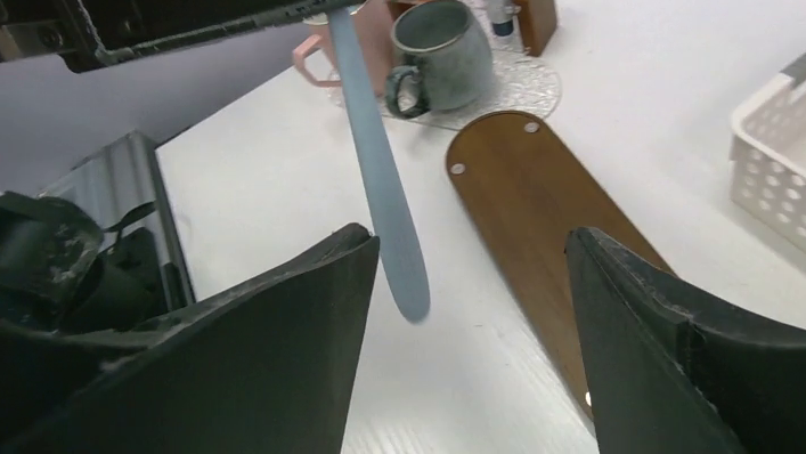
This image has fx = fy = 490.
In the left-right direction, how far is the mug at [440, 40] from the fingers? Give it in cm. Leave out the unit. Count right as positive.
Answer:
-3.6
gripper to the brown wooden tray at [530, 194]: go left or go right?
Answer:
right
Is the mug at [440, 40] beyond where the jaws end up after a 66 cm advance along their pointing direction? Reply YES or NO.
Answer:
NO.
